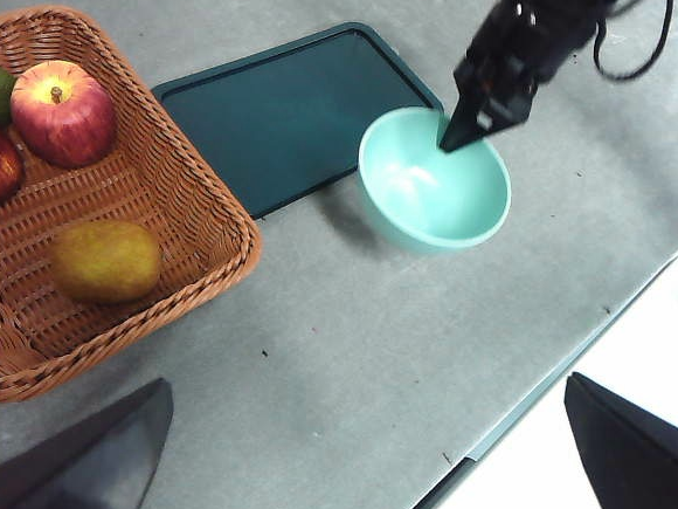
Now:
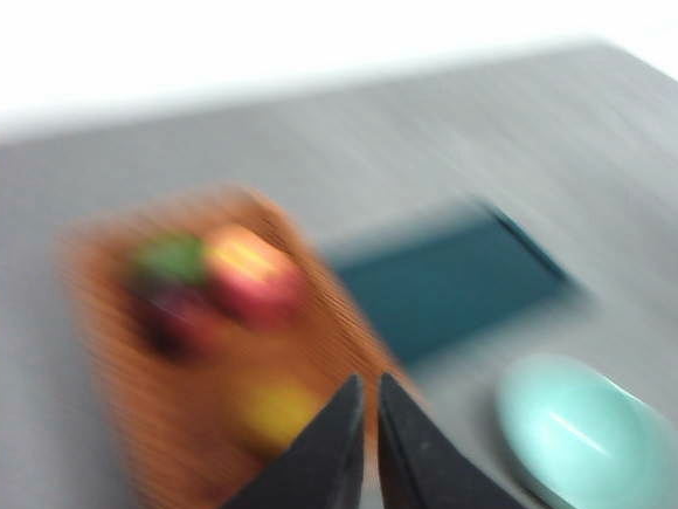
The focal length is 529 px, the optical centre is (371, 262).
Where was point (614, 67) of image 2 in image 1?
out of view
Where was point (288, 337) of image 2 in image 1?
[109, 170]
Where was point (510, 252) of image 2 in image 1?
[364, 64]
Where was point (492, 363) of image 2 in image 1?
[344, 184]
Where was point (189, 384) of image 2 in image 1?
out of view
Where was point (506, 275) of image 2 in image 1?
[360, 90]
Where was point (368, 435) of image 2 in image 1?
[211, 268]
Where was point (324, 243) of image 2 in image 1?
[145, 57]
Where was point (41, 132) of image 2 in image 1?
out of view
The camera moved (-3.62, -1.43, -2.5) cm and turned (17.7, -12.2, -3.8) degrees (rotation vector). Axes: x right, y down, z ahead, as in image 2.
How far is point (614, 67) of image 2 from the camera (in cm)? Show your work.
Match in image 1: out of view, so can't triangulate
Estimated depth ≈ 99.2 cm
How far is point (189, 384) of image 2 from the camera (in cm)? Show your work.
Match in image 1: out of view, so can't triangulate
Estimated depth ≈ 45.1 cm
